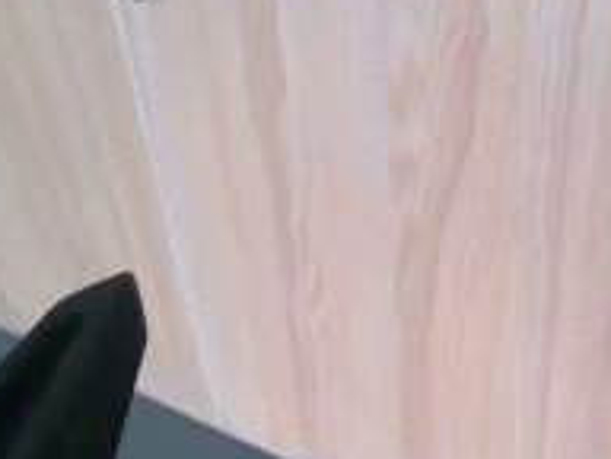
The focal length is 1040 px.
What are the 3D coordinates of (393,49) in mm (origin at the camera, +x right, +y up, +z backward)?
(56, 111, -667)

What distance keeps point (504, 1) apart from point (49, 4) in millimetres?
361

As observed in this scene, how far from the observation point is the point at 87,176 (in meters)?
0.923

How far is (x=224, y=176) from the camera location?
32.54 inches

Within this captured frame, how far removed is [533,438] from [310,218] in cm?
25.6

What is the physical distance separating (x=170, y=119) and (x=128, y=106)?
0.040 metres

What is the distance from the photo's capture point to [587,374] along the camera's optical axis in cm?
75.8

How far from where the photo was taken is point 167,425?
1.188 meters

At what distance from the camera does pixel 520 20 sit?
607 mm

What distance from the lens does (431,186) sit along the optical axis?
721 millimetres

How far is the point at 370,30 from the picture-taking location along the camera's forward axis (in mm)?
665

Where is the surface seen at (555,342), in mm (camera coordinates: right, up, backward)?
(185, -83, -754)

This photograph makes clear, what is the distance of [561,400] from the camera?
31.11 inches

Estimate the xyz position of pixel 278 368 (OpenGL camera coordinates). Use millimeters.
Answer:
(-23, -128, -958)

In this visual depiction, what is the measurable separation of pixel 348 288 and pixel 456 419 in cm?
15.1

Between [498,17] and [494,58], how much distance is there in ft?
0.090

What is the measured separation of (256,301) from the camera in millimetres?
909

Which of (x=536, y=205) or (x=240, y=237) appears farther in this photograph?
(x=240, y=237)

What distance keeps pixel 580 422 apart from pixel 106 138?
440mm
